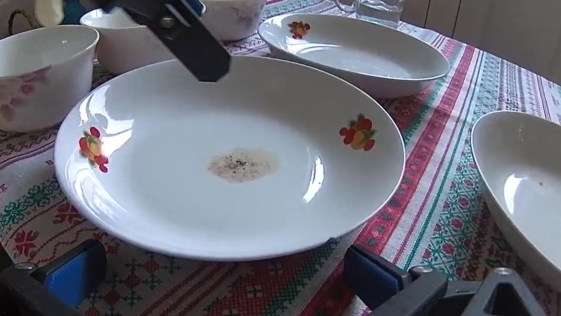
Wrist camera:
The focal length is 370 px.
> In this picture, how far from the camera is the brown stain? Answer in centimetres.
21
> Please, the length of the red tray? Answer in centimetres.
not visible
